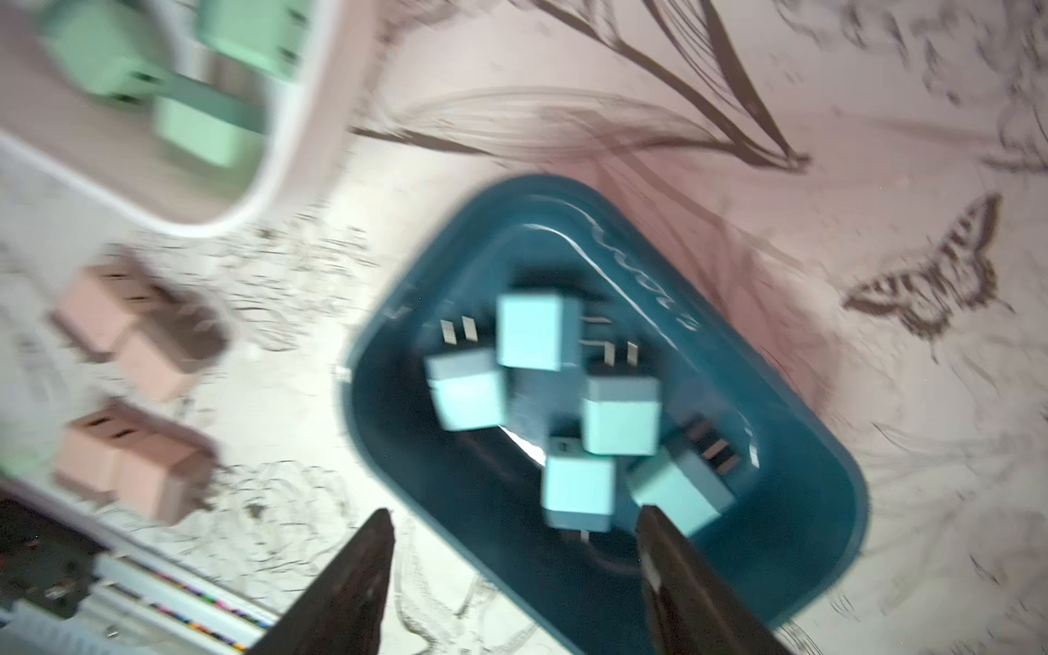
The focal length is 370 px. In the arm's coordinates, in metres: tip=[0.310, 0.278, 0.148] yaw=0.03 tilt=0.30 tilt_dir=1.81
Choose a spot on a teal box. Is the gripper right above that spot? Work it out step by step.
Teal box: pixel (576, 474)
Where the gripper would land: (533, 365)
Error right in the picture ≈ 0.028 m
Error up in the picture ≈ -0.057 m
Picture right, in the arm's axes = (cos(yaw), sin(yaw)) = (cos(0.03), sin(0.03)) = (1.000, 0.030)
Picture up, in the arm's axes = (-sin(yaw), cos(yaw)) = (-0.030, 1.000)
Move = error right × picture right + error up × picture up = 0.028 × (1.000, 0.030) + (-0.057) × (-0.030, 1.000) = (0.030, -0.056) m
Goal = tip + move = (0.310, 0.278) + (0.030, -0.056) = (0.340, 0.222) m
Distance to move = √(0.030² + (-0.056)²) = 0.064 m
Lined up (within 0.02 m)? 0.064 ≥ 0.02, so no
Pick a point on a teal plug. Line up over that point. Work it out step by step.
Teal plug: pixel (464, 374)
Where the gripper would land: (533, 365)
Error right in the picture ≈ -0.039 m
Error up in the picture ≈ 0.002 m
Picture right, in the arm's axes = (cos(yaw), sin(yaw)) = (cos(0.03), sin(0.03)) = (1.000, 0.030)
Picture up, in the arm's axes = (-sin(yaw), cos(yaw)) = (-0.030, 1.000)
Move = error right × picture right + error up × picture up = -0.039 × (1.000, 0.030) + 0.002 × (-0.030, 1.000) = (-0.039, 0.001) m
Goal = tip + move = (0.310, 0.278) + (-0.039, 0.001) = (0.271, 0.279) m
Distance to move = √((-0.039)² + 0.001²) = 0.039 m
Lined up already (within 0.02 m)? 0.039 ≥ 0.02, so no
